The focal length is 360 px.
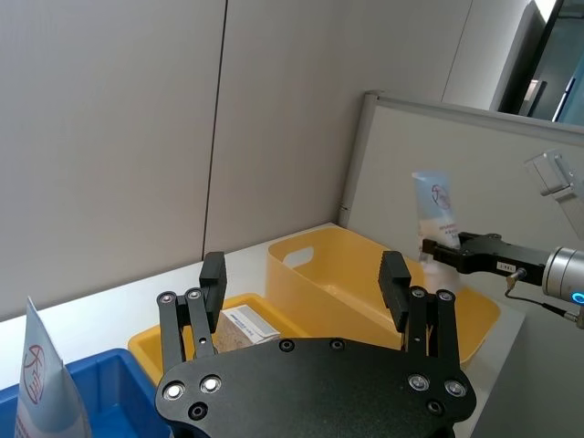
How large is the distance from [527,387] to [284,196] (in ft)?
2.052

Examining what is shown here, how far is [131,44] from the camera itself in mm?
422

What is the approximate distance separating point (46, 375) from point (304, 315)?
322 millimetres

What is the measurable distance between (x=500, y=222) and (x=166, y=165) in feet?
2.037

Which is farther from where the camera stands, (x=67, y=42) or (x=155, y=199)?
(x=155, y=199)

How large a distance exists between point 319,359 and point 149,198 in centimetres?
47.1

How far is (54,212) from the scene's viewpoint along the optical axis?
429mm

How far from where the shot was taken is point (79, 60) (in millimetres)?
387

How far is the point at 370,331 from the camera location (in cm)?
42.5

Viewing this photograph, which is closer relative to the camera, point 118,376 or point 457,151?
point 118,376

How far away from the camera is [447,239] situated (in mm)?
460

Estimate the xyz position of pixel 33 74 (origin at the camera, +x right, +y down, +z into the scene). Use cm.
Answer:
(-26.2, -14.8, 36.1)

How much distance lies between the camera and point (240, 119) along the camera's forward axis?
0.594 m

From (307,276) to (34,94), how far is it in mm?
473

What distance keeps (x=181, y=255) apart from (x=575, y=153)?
704 millimetres

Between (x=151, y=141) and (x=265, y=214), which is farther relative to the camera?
(x=265, y=214)

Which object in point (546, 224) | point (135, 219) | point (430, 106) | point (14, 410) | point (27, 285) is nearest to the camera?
point (14, 410)

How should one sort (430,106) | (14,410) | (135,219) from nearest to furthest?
1. (14,410)
2. (135,219)
3. (430,106)

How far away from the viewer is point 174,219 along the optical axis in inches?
23.16

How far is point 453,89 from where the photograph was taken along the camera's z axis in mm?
1138

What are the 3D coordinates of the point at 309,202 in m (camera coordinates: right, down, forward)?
(0.045, -0.043, 0.869)

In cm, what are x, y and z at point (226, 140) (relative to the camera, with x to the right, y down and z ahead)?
(-10.6, -13.0, 59.1)

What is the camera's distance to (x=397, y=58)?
0.878 meters
